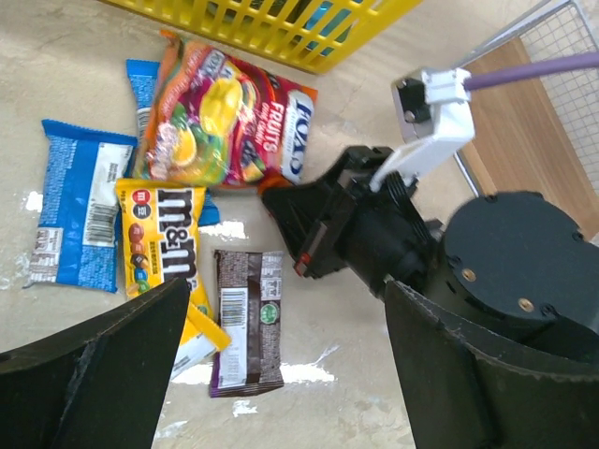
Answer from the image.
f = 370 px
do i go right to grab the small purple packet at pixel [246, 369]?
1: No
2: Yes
1

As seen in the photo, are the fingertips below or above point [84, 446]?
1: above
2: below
1

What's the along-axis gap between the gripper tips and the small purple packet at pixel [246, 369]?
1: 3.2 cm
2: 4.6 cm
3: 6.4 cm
1

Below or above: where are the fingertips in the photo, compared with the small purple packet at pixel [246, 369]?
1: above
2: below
1

